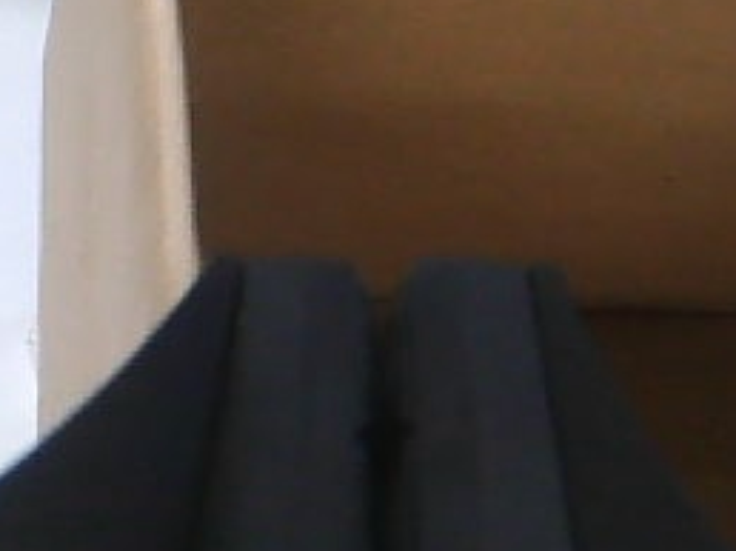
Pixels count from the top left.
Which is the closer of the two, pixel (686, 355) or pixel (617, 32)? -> pixel (617, 32)
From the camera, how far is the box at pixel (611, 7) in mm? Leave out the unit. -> 425
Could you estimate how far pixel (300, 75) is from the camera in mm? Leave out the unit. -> 422
